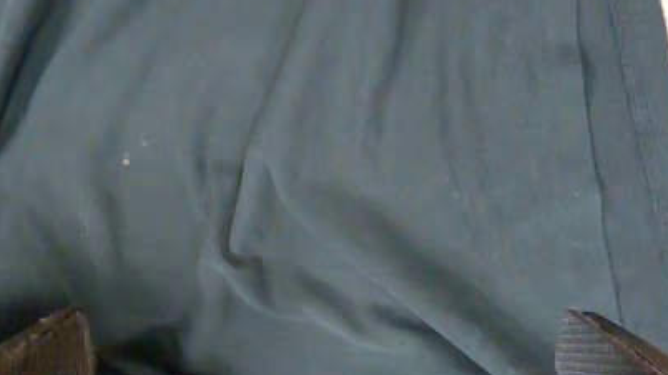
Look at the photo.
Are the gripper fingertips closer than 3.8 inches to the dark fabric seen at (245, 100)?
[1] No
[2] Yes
1
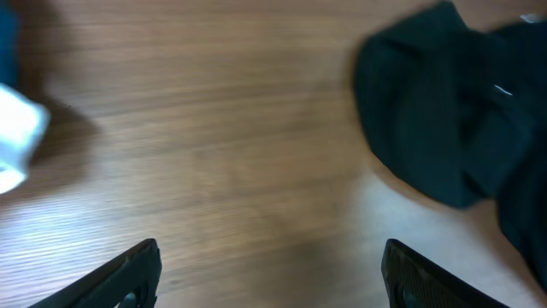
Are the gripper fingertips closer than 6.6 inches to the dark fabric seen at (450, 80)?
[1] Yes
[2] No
2
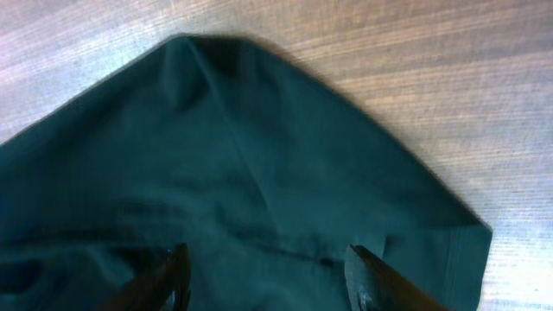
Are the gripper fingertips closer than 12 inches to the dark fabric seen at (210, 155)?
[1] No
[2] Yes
2
